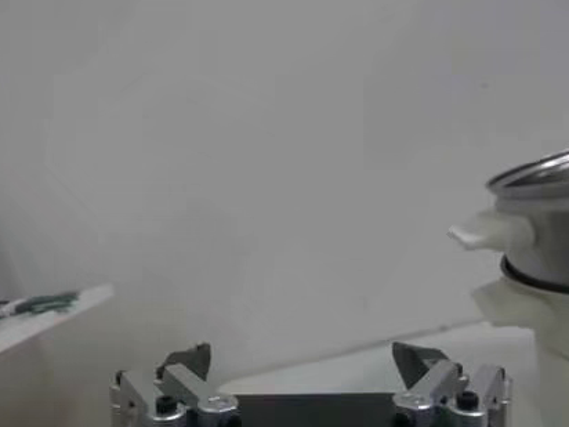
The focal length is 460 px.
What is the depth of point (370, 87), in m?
0.64
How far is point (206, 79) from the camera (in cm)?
68.4
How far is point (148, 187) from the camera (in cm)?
73.0
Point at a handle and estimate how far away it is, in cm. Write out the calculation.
Position in the image: (500, 232)
Opposite edges: (452, 227), (533, 234)
Apparent size = sqrt((533 - 452)^2 + (234 - 227)^2) = 81 px
Actual size: about 6.1 cm
Depth = focal length * actual size / apparent size = 460 * 6.1 / 81 = 34.6 cm
